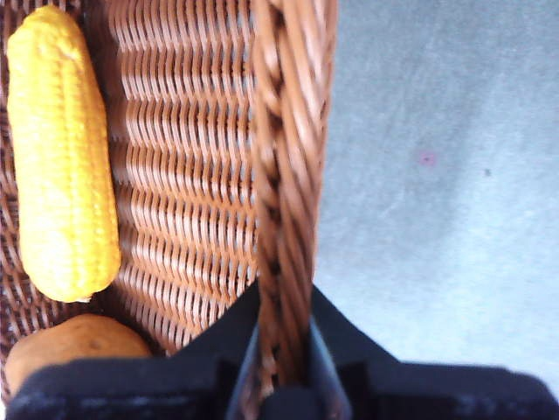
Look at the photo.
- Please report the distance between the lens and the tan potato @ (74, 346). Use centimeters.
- Along the camera's viewing axis, the tan potato @ (74, 346) is 20.9 cm out.
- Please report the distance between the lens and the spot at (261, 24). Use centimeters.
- Along the camera's viewing axis, the spot at (261, 24) is 8.6 cm out.
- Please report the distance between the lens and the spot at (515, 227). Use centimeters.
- Along the camera's viewing axis, the spot at (515, 227) is 25.7 cm out.
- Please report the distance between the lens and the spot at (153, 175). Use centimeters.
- Along the camera's viewing axis, the spot at (153, 175) is 19.9 cm out.
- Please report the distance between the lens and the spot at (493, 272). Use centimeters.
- Along the camera's viewing axis, the spot at (493, 272) is 26.6 cm out.
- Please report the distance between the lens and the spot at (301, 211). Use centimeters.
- Along the camera's viewing axis, the spot at (301, 211) is 9.2 cm out.
